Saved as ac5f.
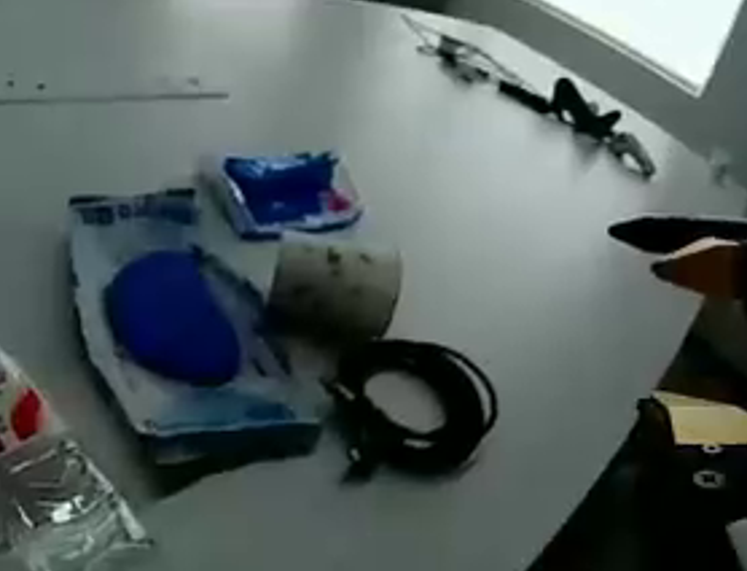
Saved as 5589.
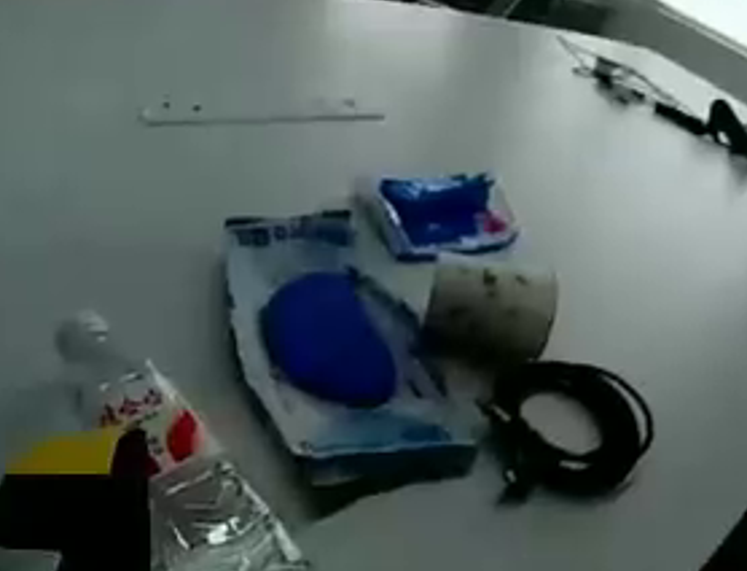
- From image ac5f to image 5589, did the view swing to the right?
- no
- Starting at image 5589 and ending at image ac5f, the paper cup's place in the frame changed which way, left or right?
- left
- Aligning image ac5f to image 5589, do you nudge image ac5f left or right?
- right
